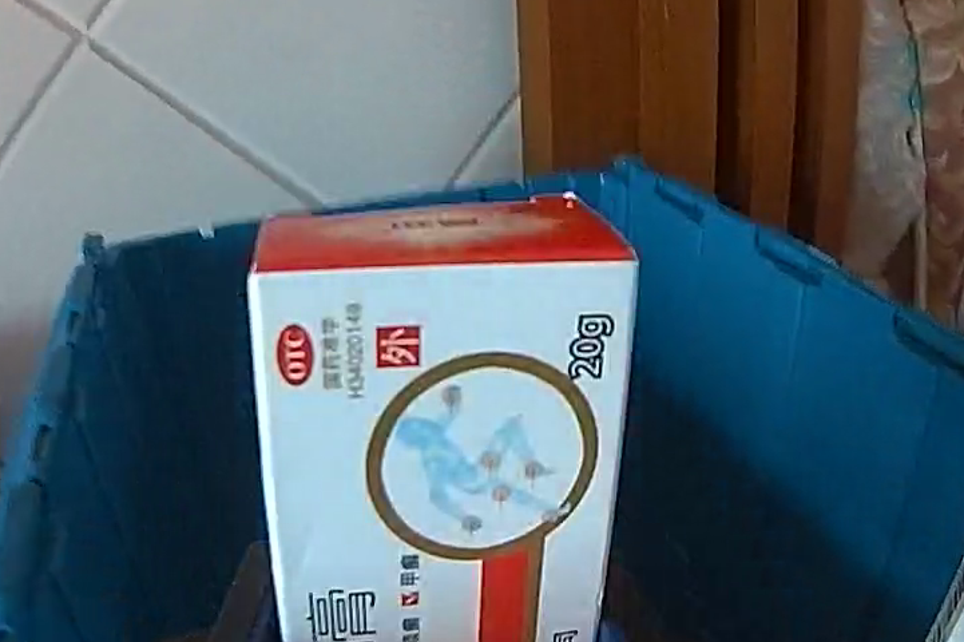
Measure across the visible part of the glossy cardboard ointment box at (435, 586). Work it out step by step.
Physical size ≈ 4.1 cm
Endpoints: (275, 597), (605, 575)
Size in the image = √((605 - 275)² + (597 - 575)²) = 331 px
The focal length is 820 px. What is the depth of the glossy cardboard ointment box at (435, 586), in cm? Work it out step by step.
Depth = focal length × physical size / size in the image = 820 × 4.1 / 331 = 10.2 cm
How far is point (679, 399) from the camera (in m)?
0.52
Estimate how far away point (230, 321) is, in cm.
54.6
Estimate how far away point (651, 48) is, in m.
0.77
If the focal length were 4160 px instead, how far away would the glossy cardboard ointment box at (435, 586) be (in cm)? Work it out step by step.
Depth = focal length × physical size / size in the image = 4160 × 4.1 / 331 = 51.5 cm
